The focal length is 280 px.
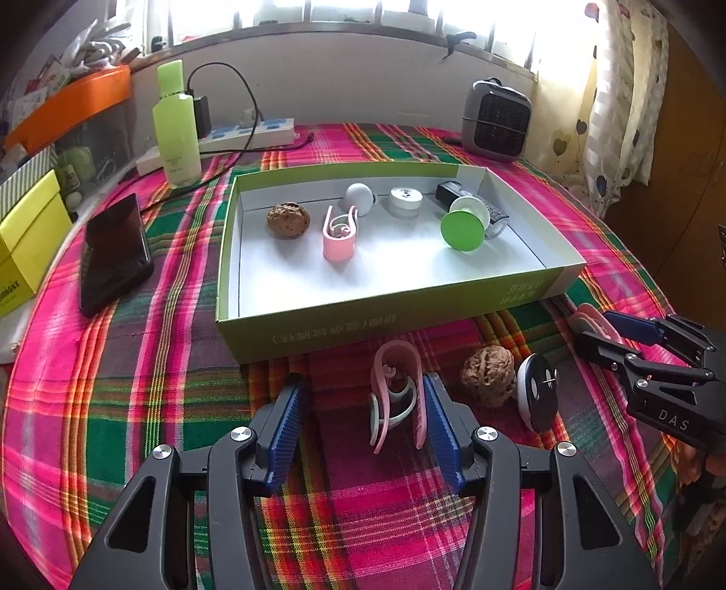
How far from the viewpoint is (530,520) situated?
0.086 m

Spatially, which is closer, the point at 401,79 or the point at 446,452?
the point at 446,452

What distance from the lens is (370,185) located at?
227 mm

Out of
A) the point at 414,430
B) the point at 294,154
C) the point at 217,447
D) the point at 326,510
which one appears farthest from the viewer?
the point at 294,154

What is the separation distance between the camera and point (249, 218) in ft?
0.673

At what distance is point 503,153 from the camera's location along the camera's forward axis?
0.368m

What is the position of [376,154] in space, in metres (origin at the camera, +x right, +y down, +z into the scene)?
(0.018, -0.201, 0.325)

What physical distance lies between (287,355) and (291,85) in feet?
1.792

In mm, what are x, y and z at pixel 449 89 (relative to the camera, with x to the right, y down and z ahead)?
(197, -495, 466)

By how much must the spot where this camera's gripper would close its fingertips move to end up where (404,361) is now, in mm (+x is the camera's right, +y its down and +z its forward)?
(20, -10, 0)

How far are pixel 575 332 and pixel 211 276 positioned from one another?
257 millimetres

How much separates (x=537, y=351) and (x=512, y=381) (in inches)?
2.12

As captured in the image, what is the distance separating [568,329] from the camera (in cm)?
16.2

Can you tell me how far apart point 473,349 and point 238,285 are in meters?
0.142

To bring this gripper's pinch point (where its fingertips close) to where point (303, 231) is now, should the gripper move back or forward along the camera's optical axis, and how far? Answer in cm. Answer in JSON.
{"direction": "forward", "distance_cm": 5.5}

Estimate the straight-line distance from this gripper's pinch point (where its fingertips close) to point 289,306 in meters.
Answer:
0.059

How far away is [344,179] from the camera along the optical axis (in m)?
0.216

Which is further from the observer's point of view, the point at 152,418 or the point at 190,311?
the point at 190,311

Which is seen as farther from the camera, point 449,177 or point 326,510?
point 449,177

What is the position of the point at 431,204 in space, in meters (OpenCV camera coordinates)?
(0.063, -0.096, 0.240)

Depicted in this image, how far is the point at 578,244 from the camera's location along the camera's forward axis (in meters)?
0.242

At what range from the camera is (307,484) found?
9.8 centimetres

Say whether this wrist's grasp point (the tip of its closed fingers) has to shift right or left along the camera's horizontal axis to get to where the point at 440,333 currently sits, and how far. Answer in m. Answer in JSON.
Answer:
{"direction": "right", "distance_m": 0.044}

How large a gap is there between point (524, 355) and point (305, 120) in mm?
567

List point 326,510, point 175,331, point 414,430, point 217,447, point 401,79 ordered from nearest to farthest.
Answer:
1. point 217,447
2. point 326,510
3. point 414,430
4. point 175,331
5. point 401,79

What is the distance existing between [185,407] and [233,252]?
0.310 ft

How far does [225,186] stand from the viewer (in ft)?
0.814
